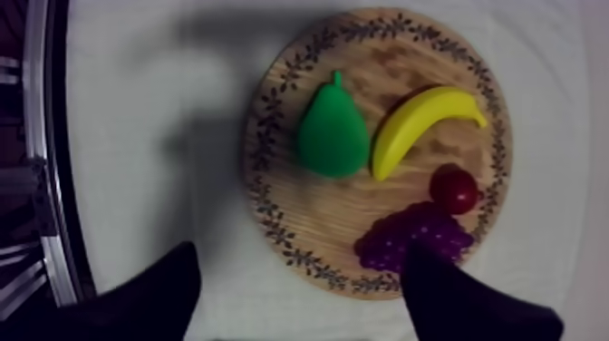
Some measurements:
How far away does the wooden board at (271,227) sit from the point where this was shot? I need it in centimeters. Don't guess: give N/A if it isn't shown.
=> Roughly 32.3 centimetres.
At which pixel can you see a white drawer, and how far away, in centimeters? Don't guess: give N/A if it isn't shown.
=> N/A
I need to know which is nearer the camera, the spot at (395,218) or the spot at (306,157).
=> I'd say the spot at (306,157).
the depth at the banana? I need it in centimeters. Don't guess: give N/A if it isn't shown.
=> Around 31.2 centimetres.
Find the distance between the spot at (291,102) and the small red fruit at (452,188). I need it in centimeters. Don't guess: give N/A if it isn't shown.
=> Close to 17.8 centimetres.
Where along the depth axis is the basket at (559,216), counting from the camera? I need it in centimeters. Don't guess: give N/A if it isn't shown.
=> N/A
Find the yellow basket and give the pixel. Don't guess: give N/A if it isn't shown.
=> N/A
